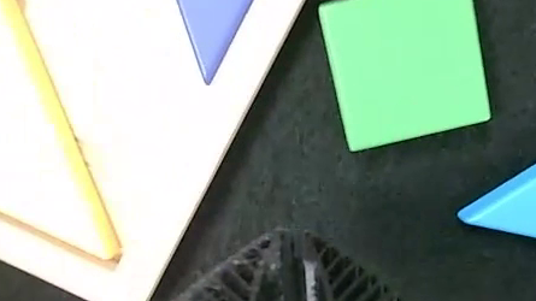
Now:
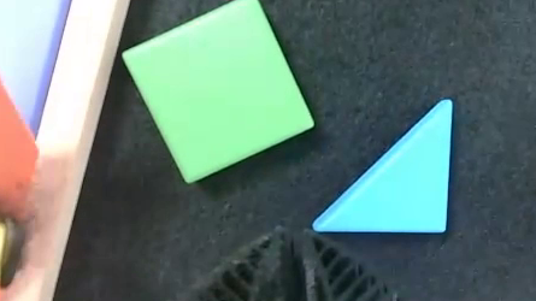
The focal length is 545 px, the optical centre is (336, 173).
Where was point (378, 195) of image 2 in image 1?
[535, 201]
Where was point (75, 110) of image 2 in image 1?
[255, 55]
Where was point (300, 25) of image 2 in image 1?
[494, 13]
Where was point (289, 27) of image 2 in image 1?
[483, 12]
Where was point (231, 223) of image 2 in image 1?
[374, 197]
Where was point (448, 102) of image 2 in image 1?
out of view
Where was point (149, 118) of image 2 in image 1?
[319, 77]
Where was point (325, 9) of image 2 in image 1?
[522, 0]
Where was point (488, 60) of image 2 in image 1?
out of view
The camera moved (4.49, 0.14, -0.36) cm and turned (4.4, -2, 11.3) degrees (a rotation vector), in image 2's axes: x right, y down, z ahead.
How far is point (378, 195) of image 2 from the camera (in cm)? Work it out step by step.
Match in image 1: (535, 201)
Lens distortion: small
With the camera's turn undone = (535, 201) rotated by (-4.4, 2, -11.3) degrees = (563, 201)
Disparity in x = 563 − 378 = 185 px
Pixels from centre = 563 − 336 = 227 px
Depth = (focal length × move right − pixels from centre × move ahead) / disparity = (545 × 4.49 − 227 × (-0.36)) / 185 = (2447.05 − (-81.72)) / 185 = 2528.77 / 185 = 13.7 cm
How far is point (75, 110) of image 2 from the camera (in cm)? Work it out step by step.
Match in image 1: (255, 55)
Lens distortion: small
With the camera's turn undone = (255, 55) rotated by (-4.4, 2, -11.3) degrees = (258, 114)
Disparity in x = 258 − 75 = 183 px
Pixels from centre = 258 − 336 = -78 px
Depth = (focal length × move right − pixels from centre × move ahead) / disparity = (545 × 4.49 − (-78) × (-0.36)) / 183 = (2447.05 − 28.08) / 183 = 2418.97 / 183 = 13.2 cm
